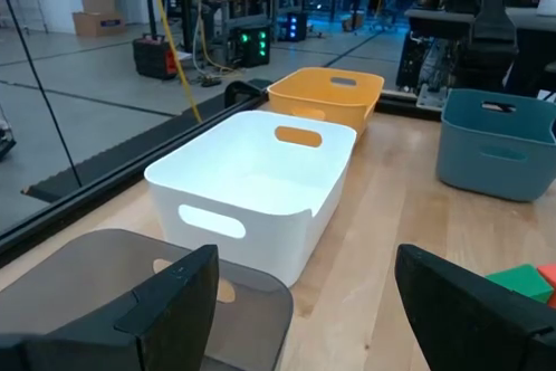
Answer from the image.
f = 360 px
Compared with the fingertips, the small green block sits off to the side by 18.3 centimetres to the right.
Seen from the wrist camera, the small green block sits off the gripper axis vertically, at 9.5 centimetres down.
